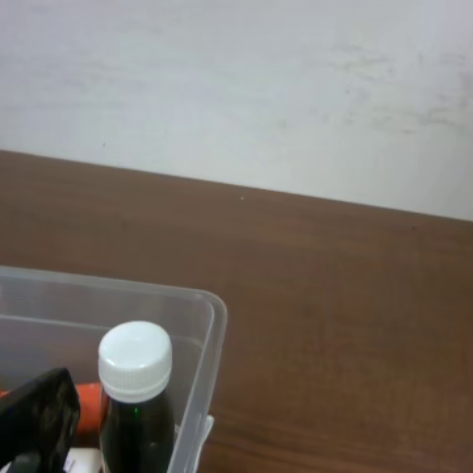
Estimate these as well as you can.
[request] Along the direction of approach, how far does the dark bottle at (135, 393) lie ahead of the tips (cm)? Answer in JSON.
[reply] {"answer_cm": 5.9}
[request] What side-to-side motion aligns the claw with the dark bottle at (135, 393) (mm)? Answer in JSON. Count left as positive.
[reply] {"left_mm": 60}
